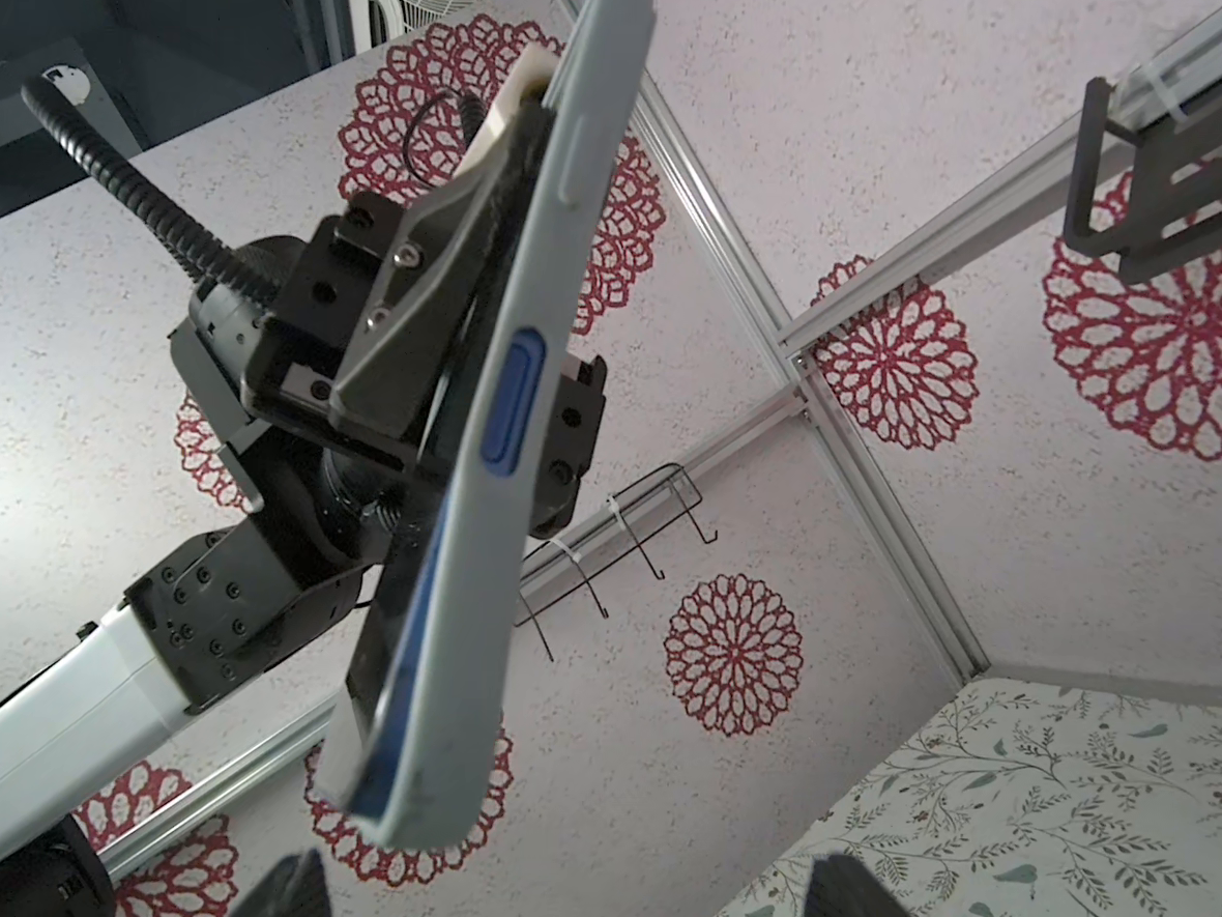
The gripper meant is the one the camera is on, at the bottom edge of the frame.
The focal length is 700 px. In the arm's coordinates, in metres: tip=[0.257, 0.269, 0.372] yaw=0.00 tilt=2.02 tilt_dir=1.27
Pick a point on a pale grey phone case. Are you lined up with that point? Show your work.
Pale grey phone case: at (529, 409)
Spot straight below the gripper: below the image
Error right in the image ≈ 0.028 m
Error up in the image ≈ -0.004 m
Image right, in the arm's axes = (cos(yaw), sin(yaw)) = (cos(0.00), sin(0.00)) = (1.000, 0.000)
Image up, in the arm's axes = (-sin(yaw), cos(yaw)) = (0.000, 1.000)
Move = error right × image right + error up × image up = 0.028 × (1.000, 0.000) + (-0.004) × (0.000, 1.000) = (0.028, -0.004) m
Goal = tip + move = (0.257, 0.269) + (0.028, -0.004) = (0.285, 0.265) m
Length of the move = √(0.028² + (-0.004)²) = 0.028 m
Lined up (within 0.02 m)? 0.028 ≥ 0.02, so no
